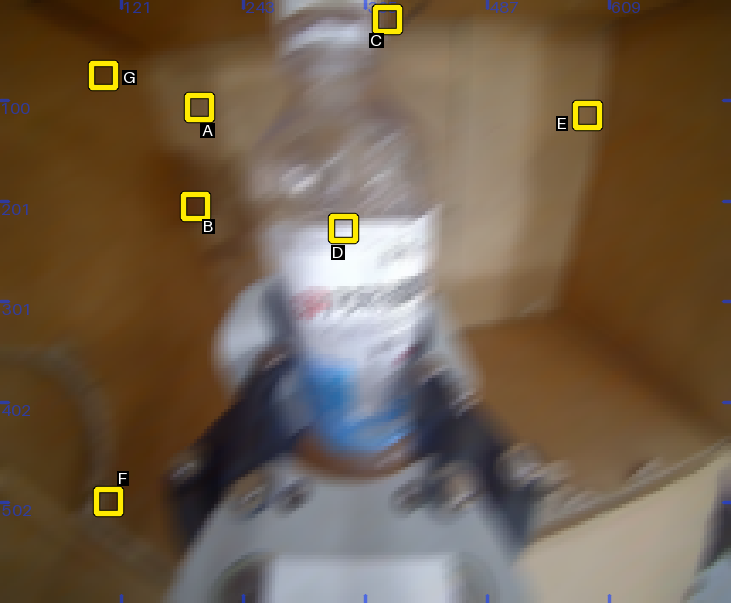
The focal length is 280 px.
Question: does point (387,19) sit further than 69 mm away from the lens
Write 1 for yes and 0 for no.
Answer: 1

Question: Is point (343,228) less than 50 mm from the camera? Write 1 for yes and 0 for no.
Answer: 0

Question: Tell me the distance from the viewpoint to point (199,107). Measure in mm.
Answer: 149 mm

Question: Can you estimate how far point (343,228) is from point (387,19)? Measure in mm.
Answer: 138 mm

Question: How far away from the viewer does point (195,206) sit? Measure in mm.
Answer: 173 mm

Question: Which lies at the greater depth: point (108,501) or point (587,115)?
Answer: Point (587,115)

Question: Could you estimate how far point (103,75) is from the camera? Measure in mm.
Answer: 100 mm

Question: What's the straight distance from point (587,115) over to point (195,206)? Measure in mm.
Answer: 278 mm

